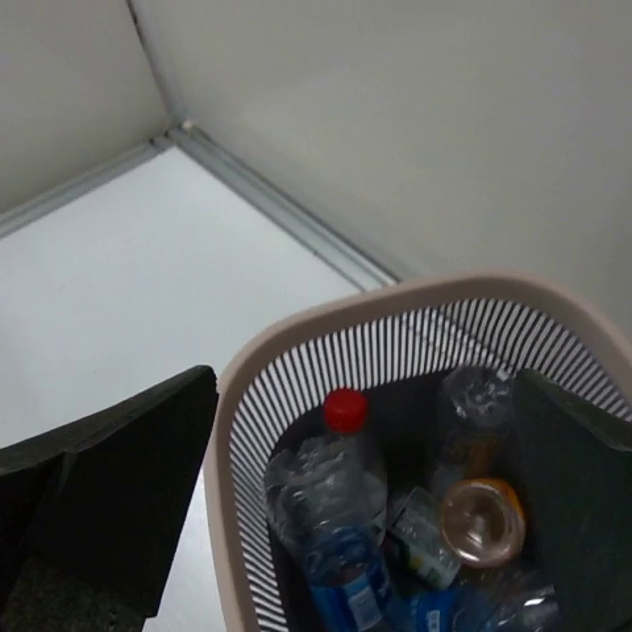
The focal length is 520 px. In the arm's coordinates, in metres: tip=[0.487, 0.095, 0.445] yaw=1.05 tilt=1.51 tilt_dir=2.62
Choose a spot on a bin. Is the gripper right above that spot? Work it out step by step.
Bin: pixel (507, 321)
Spot straight below the gripper: (360, 561)
Offset right in the picture ≈ 0.095 m
Offset up in the picture ≈ 0.133 m
Picture right, in the arm's axes = (cos(yaw), sin(yaw)) = (cos(1.05), sin(1.05)) = (0.498, 0.867)
Picture up, in the arm's axes = (-sin(yaw), cos(yaw)) = (-0.867, 0.498)
Move = offset right × picture right + offset up × picture up = 0.095 × (0.498, 0.867) + 0.133 × (-0.867, 0.498) = (-0.068, 0.149) m
Target = tip + move = (0.487, 0.095) + (-0.068, 0.149) = (0.419, 0.244) m
Length of the move = √((-0.068)² + 0.149²) = 0.164 m
Lined up (within 0.02 m)? 0.164 ≥ 0.02, so no
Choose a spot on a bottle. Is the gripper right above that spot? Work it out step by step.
Bottle: pixel (346, 404)
Spot straight below the gripper: (360, 561)
Offset right in the picture ≈ -0.014 m
Offset up in the picture ≈ 0.092 m
Picture right, in the arm's axes = (cos(yaw), sin(yaw)) = (cos(1.05), sin(1.05)) = (0.498, 0.867)
Picture up, in the arm's axes = (-sin(yaw), cos(yaw)) = (-0.867, 0.498)
Move = offset right × picture right + offset up × picture up = -0.014 × (0.498, 0.867) + 0.092 × (-0.867, 0.498) = (-0.087, 0.034) m
Target = tip + move = (0.487, 0.095) + (-0.087, 0.034) = (0.400, 0.129) m
Length of the move = √((-0.087)² + 0.034²) = 0.093 m
Lined up (within 0.02 m)? 0.093 ≥ 0.02, so no
